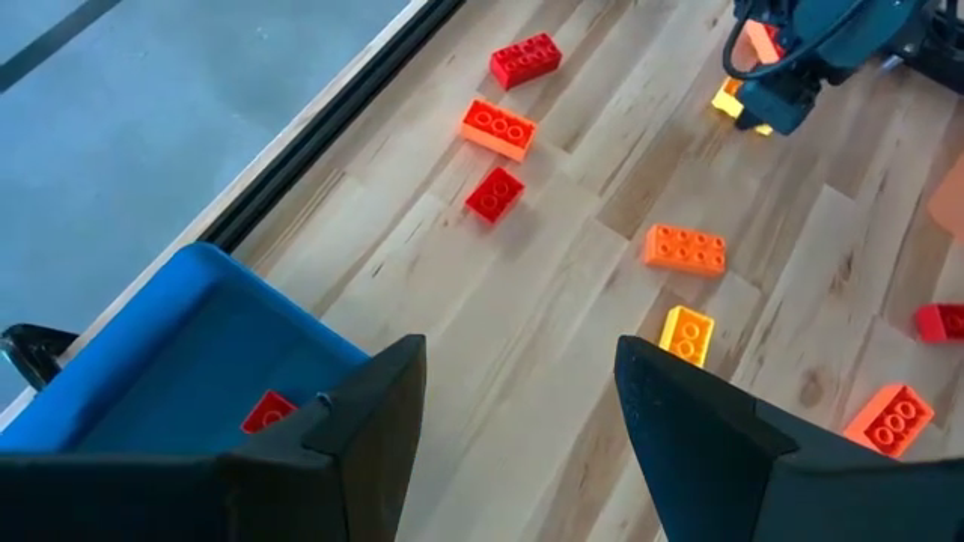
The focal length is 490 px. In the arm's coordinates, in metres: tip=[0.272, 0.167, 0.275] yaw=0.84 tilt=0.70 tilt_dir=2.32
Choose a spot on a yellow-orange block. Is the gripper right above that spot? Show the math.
Yellow-orange block: at (687, 330)
Where the gripper would land: (471, 425)
Error right in the image ≈ 0.178 m
Error up in the image ≈ 0.075 m
Image right, in the arm's axes = (cos(yaw), sin(yaw)) = (cos(0.84), sin(0.84)) = (0.667, 0.745)
Image up, in the arm's axes = (-sin(yaw), cos(yaw)) = (-0.745, 0.667)
Move = error right × image right + error up × image up = 0.178 × (0.667, 0.745) + 0.075 × (-0.745, 0.667) = (0.063, 0.183) m
Goal = tip + move = (0.272, 0.167) + (0.063, 0.183) = (0.335, 0.350) m
Length of the move = √(0.063² + 0.183²) = 0.194 m
Lined up (within 0.02 m)? 0.194 ≥ 0.02, so no
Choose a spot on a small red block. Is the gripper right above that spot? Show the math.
Small red block: at (493, 197)
Where the gripper would land: (471, 425)
Error right in the image ≈ 0.016 m
Error up in the image ≈ 0.185 m
Image right, in the arm's axes = (cos(yaw), sin(yaw)) = (cos(0.84), sin(0.84)) = (0.667, 0.745)
Image up, in the arm's axes = (-sin(yaw), cos(yaw)) = (-0.745, 0.667)
Move = error right × image right + error up × image up = 0.016 × (0.667, 0.745) + 0.185 × (-0.745, 0.667) = (-0.127, 0.135) m
Goal = tip + move = (0.272, 0.167) + (-0.127, 0.135) = (0.145, 0.302) m
Length of the move = √((-0.127)² + 0.135²) = 0.185 m
Lined up (within 0.02 m)? 0.185 ≥ 0.02, so no
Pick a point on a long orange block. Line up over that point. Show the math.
Long orange block: at (497, 128)
Where the gripper would land: (471, 425)
Error right in the image ≈ 0.021 m
Error up in the image ≈ 0.260 m
Image right, in the arm's axes = (cos(yaw), sin(yaw)) = (cos(0.84), sin(0.84)) = (0.667, 0.745)
Image up, in the arm's axes = (-sin(yaw), cos(yaw)) = (-0.745, 0.667)
Move = error right × image right + error up × image up = 0.021 × (0.667, 0.745) + 0.260 × (-0.745, 0.667) = (-0.180, 0.189) m
Goal = tip + move = (0.272, 0.167) + (-0.180, 0.189) = (0.092, 0.356) m
Length of the move = √((-0.180)² + 0.189²) = 0.261 m
Already lined up (within 0.02 m)? 0.261 ≥ 0.02, so no
